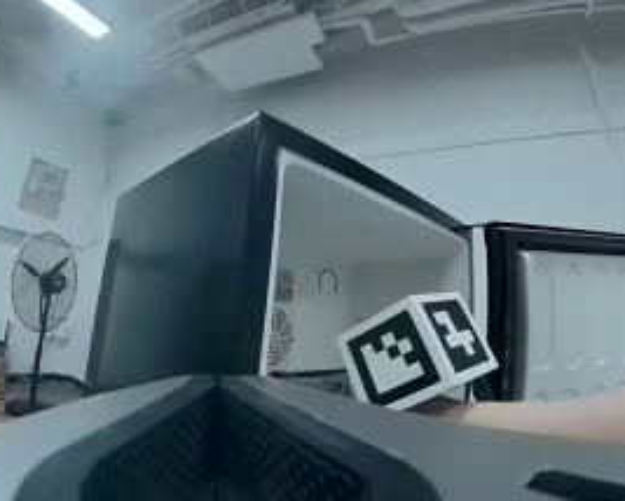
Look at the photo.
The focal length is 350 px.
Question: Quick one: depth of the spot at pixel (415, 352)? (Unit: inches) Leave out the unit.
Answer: 9.9

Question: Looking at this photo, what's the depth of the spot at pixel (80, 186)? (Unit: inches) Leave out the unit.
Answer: 134.9

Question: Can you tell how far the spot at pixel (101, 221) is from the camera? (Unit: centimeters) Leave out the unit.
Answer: 354.6

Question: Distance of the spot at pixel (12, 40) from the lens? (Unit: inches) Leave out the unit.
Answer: 85.5

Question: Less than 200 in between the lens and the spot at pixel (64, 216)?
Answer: Yep

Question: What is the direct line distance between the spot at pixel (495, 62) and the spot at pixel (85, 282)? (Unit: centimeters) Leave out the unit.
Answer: 443.0

